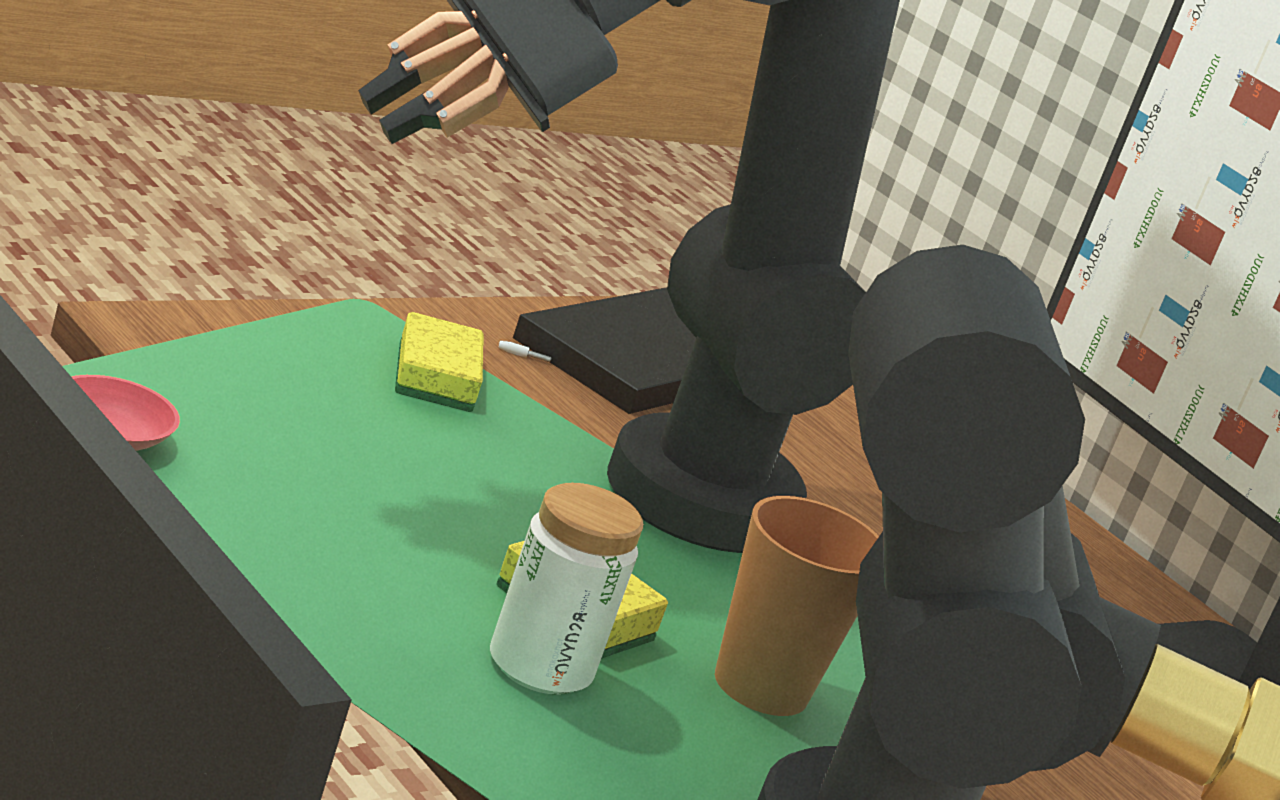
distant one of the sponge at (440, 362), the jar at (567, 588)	the sponge
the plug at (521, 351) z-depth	1.8 m
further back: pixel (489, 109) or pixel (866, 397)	pixel (489, 109)
